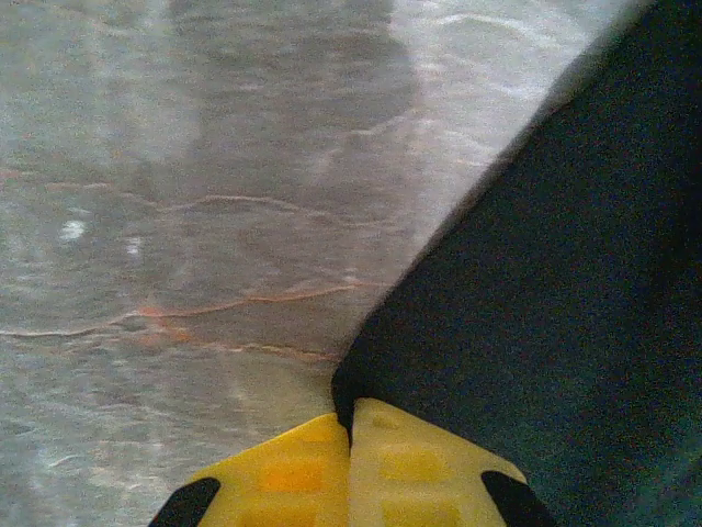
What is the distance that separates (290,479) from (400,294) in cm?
3.7

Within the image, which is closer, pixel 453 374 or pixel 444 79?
pixel 444 79

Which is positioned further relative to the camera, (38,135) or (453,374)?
(453,374)

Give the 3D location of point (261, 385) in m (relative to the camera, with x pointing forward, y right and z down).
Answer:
(0.087, -0.017, 0.025)

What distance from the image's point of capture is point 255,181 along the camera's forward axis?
6.8cm

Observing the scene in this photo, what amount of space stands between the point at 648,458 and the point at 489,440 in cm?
4.2

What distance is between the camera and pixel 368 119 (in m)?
0.07

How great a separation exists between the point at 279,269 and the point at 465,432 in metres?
0.06

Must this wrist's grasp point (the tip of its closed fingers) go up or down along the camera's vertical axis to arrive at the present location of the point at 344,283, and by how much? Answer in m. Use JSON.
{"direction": "up", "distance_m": 0.031}

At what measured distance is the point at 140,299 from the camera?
7.5 cm

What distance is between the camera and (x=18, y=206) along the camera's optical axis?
0.214 ft

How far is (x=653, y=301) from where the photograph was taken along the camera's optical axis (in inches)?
3.45

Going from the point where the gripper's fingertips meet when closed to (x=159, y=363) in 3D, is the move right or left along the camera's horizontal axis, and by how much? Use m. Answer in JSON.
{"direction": "left", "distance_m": 0.037}

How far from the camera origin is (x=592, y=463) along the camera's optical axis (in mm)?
107

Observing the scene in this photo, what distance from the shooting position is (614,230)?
0.262ft

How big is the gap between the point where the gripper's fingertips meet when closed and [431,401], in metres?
0.02

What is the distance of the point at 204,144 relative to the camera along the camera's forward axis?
0.212 feet

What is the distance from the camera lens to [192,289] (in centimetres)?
7.5

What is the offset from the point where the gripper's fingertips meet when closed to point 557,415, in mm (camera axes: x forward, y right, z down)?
(6, 48, 0)

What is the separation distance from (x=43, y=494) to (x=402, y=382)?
8.2 centimetres

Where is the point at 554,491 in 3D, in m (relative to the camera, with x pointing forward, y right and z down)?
(0.111, 0.054, 0.059)

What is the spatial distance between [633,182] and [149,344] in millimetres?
92

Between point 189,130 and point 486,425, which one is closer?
point 189,130

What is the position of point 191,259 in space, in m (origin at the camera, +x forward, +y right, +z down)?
(0.073, -0.026, -0.001)

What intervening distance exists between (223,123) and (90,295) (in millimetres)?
38
